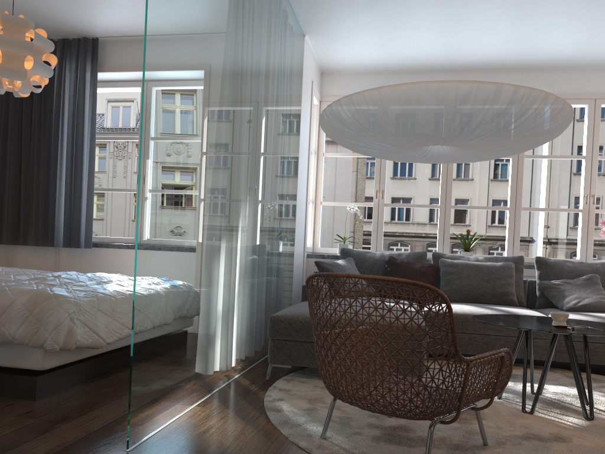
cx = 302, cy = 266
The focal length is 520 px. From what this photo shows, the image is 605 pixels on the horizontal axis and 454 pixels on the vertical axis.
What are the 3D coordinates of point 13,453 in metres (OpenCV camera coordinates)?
(-1.06, 0.69, 1.92)

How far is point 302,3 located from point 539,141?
2257 millimetres

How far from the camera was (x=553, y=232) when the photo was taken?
166 feet

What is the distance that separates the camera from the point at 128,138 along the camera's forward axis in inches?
211

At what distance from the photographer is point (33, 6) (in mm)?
4438

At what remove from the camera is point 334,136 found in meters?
3.24

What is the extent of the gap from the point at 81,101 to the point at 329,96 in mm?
2514

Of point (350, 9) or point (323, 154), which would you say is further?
point (323, 154)

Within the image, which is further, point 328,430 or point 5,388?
point 5,388

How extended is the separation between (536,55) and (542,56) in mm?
59

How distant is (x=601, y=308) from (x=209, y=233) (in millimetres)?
3281

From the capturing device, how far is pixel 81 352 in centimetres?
284

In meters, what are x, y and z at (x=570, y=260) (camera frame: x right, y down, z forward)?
(2.68, -0.06, 5.22)

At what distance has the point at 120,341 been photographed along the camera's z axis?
10.6 ft

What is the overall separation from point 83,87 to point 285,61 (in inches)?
85.6

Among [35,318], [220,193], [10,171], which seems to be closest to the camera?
[35,318]

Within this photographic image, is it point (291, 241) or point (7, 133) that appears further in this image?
point (7, 133)

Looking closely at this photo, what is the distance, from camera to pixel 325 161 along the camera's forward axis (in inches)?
2509

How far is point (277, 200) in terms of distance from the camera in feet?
13.3

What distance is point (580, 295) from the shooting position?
4295mm

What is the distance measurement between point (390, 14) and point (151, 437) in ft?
12.3

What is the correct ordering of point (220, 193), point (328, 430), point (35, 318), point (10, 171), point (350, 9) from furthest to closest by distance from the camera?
1. point (10, 171)
2. point (350, 9)
3. point (220, 193)
4. point (35, 318)
5. point (328, 430)

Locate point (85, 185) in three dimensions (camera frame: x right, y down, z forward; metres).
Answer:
(-2.09, -0.77, 5.02)
